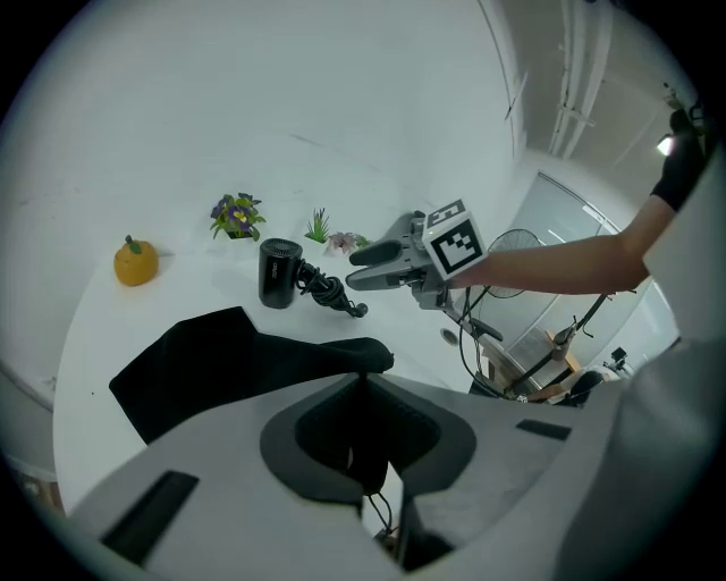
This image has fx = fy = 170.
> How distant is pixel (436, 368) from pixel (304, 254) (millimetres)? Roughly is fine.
462
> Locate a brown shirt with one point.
not in this picture
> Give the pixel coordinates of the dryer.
(280, 272)
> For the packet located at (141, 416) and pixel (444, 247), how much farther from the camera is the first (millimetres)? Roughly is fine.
can't see any packet
